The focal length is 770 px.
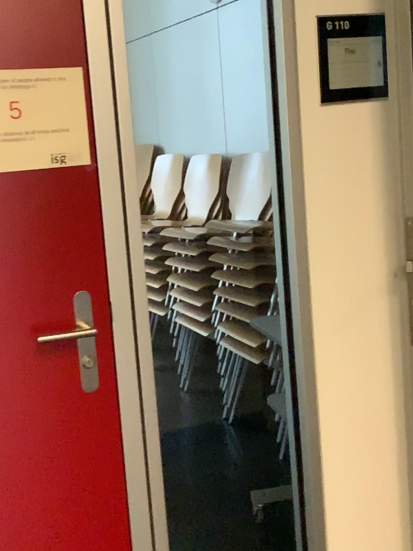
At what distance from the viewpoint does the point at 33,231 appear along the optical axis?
1.63 m

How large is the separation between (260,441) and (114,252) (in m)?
1.93

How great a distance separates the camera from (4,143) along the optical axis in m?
1.57

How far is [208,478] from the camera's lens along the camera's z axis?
3324 millimetres

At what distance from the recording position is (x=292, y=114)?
1880mm

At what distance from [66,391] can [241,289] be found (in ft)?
6.23

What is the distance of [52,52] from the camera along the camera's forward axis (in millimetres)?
1590

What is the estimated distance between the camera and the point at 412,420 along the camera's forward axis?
205cm

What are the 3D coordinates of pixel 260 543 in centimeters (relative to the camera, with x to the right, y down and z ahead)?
(19, 95, 284)

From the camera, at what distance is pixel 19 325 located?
5.38 ft

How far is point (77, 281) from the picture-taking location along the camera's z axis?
1685 millimetres

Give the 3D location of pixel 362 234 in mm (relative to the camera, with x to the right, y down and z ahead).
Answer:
(398, -107, 2017)

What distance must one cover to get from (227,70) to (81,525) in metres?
2.83

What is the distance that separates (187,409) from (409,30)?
90.5 inches

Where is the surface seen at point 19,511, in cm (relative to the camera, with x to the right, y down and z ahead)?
(-41, 51, 170)

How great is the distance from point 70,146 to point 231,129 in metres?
2.53

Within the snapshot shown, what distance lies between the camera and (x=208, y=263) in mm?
3694

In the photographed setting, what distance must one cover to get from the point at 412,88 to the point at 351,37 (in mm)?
203
